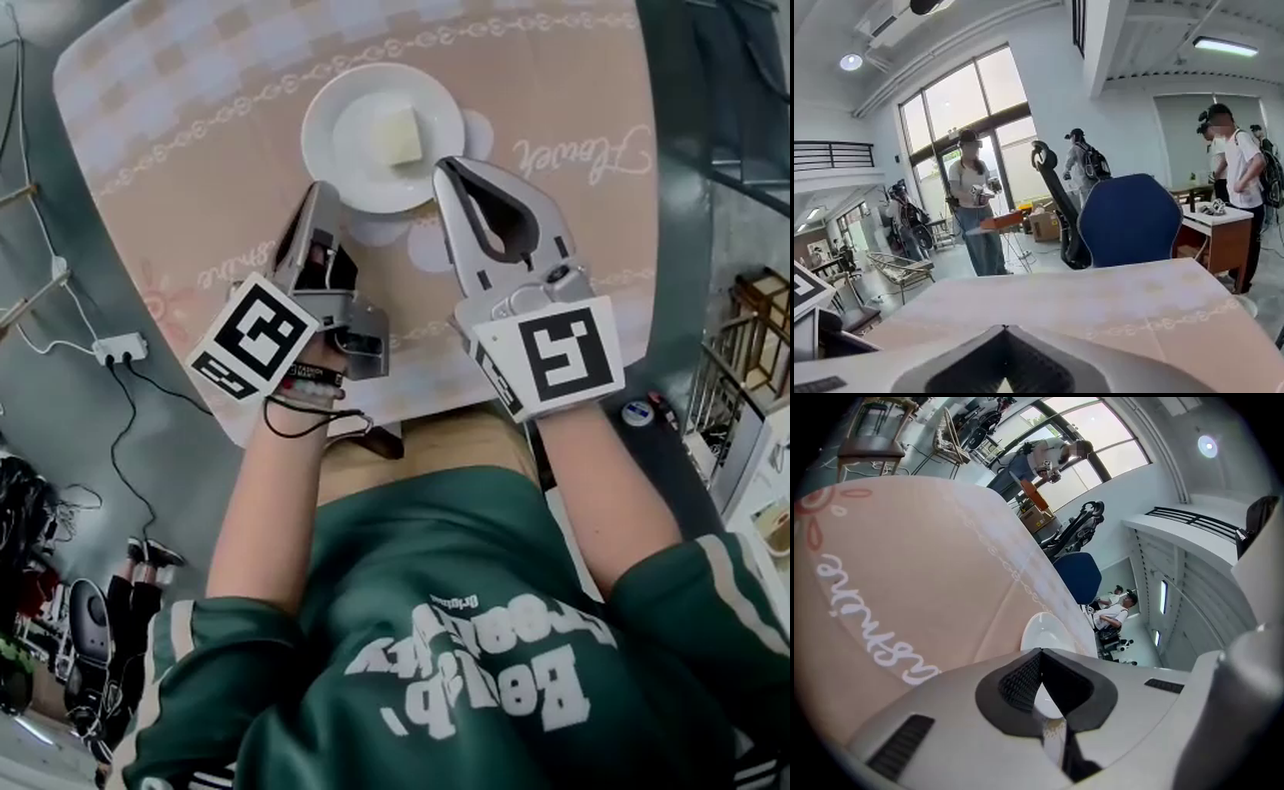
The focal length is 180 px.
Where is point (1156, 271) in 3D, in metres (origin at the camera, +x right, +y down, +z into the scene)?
(0.219, 0.124, 0.292)

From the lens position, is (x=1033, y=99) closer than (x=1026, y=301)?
No

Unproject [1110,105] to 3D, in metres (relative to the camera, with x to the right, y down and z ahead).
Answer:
(1.344, -1.723, 3.329)

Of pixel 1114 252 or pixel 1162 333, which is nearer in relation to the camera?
pixel 1162 333

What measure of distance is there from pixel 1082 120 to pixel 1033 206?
1.862 metres

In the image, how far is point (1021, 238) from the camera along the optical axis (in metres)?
3.330

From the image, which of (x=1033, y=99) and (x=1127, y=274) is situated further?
(x=1033, y=99)

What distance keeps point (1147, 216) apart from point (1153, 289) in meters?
0.580

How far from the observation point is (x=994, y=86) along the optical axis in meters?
3.930

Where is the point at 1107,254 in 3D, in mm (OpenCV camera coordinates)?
(323, 257, 809)

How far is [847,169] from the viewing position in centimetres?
315.8

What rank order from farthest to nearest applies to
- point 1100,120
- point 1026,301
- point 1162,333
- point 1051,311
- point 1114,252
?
point 1100,120 > point 1114,252 > point 1026,301 > point 1051,311 > point 1162,333

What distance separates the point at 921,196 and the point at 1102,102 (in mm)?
4792

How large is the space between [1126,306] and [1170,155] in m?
3.931

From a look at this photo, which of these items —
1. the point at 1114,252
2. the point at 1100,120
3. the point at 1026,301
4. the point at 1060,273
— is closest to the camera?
the point at 1026,301

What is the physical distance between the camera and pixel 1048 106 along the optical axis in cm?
356.8

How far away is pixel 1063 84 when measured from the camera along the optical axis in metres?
3.463

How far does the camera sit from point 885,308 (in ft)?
4.793

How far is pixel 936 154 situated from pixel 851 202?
164.12 inches

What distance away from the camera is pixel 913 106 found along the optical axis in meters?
4.202

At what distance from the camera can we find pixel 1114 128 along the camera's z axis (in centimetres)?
335.7

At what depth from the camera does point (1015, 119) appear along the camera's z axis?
12.751 feet

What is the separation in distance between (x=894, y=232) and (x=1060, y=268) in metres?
4.603
